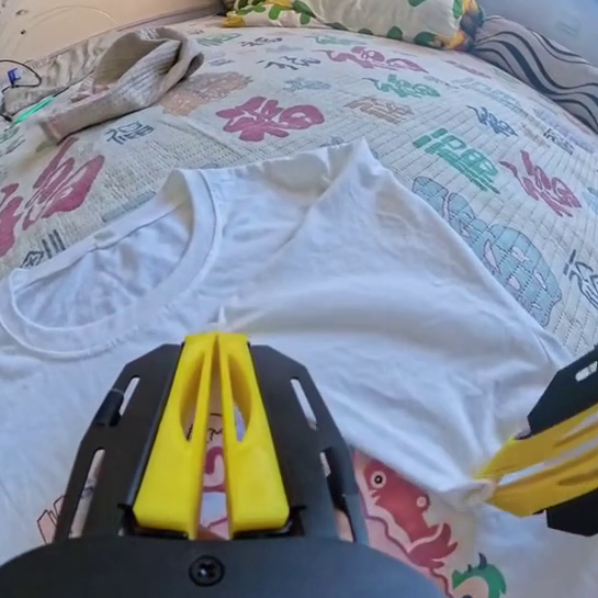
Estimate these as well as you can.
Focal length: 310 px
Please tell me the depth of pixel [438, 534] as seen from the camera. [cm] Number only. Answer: 13.9
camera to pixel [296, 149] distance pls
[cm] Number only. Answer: 34.6
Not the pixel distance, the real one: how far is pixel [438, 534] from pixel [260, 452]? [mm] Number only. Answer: 149
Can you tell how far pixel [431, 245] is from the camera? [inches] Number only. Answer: 10.2
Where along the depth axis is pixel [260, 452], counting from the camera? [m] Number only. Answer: 0.071
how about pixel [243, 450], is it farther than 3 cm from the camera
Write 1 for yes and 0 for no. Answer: 1
